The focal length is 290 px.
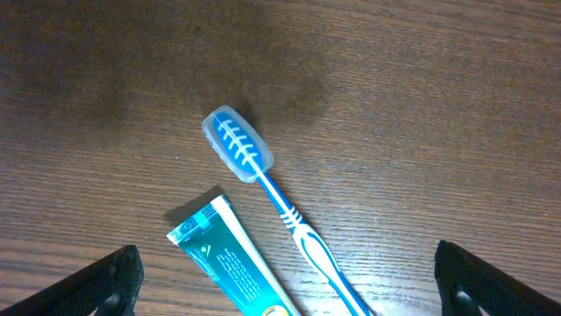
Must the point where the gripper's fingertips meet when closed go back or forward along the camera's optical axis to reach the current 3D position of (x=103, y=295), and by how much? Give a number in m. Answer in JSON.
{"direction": "back", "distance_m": 0.024}

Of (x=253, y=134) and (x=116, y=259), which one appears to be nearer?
(x=116, y=259)

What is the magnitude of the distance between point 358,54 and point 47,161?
0.168 meters

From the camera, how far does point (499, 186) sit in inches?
6.60

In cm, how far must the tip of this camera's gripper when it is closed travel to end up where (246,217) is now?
6.2

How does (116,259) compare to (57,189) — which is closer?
(116,259)

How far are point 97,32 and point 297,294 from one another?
6.80 inches

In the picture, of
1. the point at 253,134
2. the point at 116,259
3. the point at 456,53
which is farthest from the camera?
the point at 456,53

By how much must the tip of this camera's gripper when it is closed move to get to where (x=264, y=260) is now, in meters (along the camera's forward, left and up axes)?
(0.064, 0.007, -0.023)

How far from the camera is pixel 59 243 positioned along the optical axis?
14.7 centimetres

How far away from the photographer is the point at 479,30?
0.505 feet

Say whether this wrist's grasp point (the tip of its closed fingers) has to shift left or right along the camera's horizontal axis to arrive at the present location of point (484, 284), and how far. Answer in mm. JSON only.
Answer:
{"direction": "right", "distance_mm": 50}

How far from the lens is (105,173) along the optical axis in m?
0.145

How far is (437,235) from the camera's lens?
0.168 metres

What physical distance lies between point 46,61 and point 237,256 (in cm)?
13.2

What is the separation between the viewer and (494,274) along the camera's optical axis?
69 millimetres

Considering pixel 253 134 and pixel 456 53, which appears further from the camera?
pixel 456 53

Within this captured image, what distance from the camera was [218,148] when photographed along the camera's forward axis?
0.131 meters

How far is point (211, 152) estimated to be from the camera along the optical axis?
148 mm

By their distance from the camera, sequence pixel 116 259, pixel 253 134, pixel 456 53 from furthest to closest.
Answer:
pixel 456 53 → pixel 253 134 → pixel 116 259

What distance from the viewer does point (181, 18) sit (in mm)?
139

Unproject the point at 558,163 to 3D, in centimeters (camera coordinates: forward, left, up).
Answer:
(16.9, -16.9, -0.4)

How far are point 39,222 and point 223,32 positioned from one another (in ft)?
0.445

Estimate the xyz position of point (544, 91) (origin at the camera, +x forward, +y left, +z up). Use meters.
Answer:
(0.162, -0.153, 0.038)

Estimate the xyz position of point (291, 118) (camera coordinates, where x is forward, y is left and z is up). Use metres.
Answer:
(0.150, -0.007, 0.020)

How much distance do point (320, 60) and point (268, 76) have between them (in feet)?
0.093

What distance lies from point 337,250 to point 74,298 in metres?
0.129
